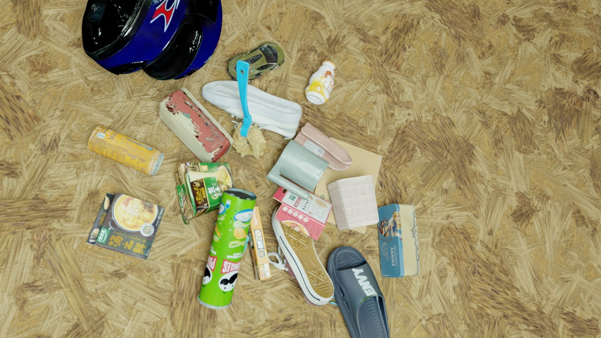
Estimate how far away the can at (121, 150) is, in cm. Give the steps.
Edge pixels: (90, 135), (160, 165)
Physical size across the line of sight ~ 16.3 cm
Apparent size = sqrt((160 - 90)**2 + (165 - 135)**2) = 76 px
Focal length ~ 430 px
Depth = focal length * physical size / apparent size = 430 * 16.3 / 76 = 92.2 cm
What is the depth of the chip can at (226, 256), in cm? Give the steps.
Edge pixels: (242, 189), (213, 308)
Physical size across the line of sight ~ 24.8 cm
Apparent size = sqrt((242 - 213)**2 + (308 - 189)**2) = 122 px
Depth = focal length * physical size / apparent size = 430 * 24.8 / 122 = 87.4 cm
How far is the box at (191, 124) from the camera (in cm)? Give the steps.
Edge pixels: (167, 95), (223, 155)
Physical size across the line of sight ~ 18.0 cm
Apparent size = sqrt((223 - 167)**2 + (155 - 95)**2) = 82 px
Depth = focal length * physical size / apparent size = 430 * 18.0 / 82 = 94.4 cm
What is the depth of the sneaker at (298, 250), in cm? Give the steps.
Edge pixels: (277, 207), (324, 304)
Physical size across the line of sight ~ 23.4 cm
Apparent size = sqrt((324 - 277)**2 + (304 - 207)**2) = 108 px
Depth = focal length * physical size / apparent size = 430 * 23.4 / 108 = 93.2 cm
